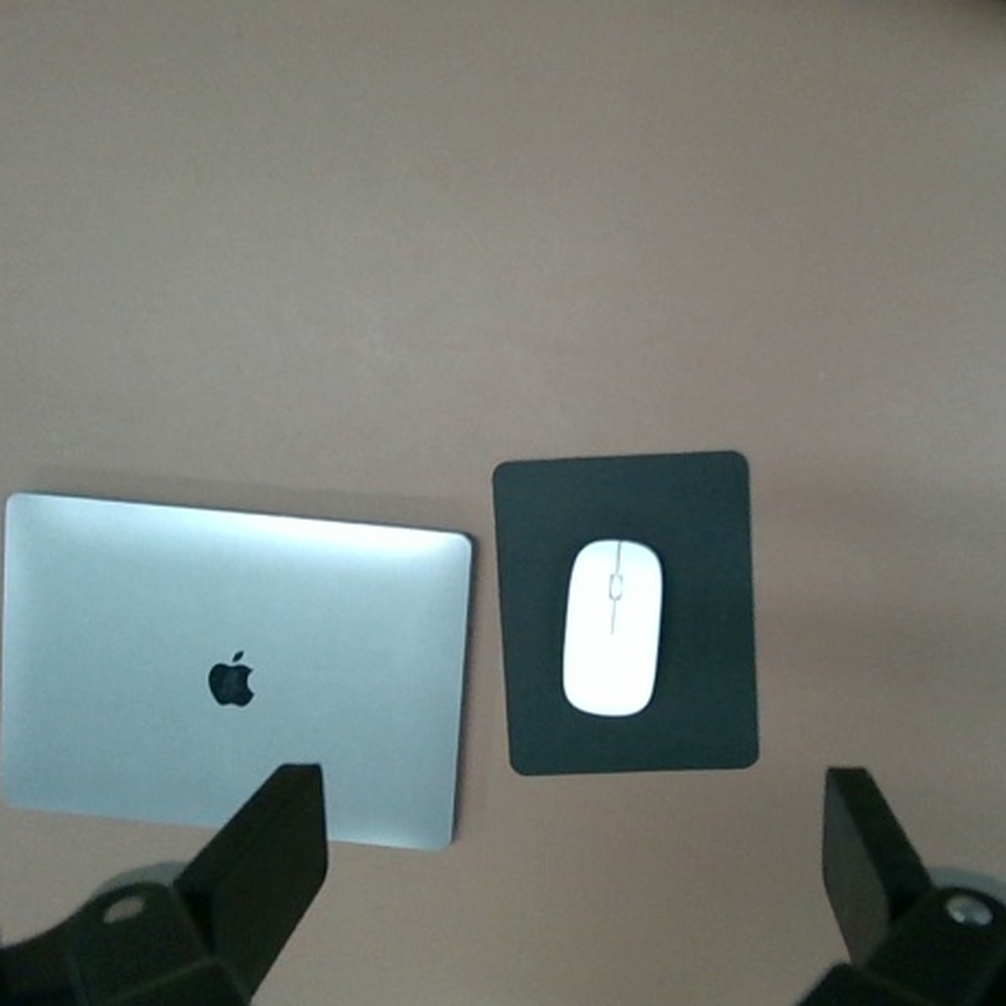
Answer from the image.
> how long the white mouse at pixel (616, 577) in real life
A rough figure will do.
The object referred to as the white mouse at pixel (616, 577) is roughly 113 mm long.
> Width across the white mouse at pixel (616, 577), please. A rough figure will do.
The white mouse at pixel (616, 577) is roughly 60 mm across.
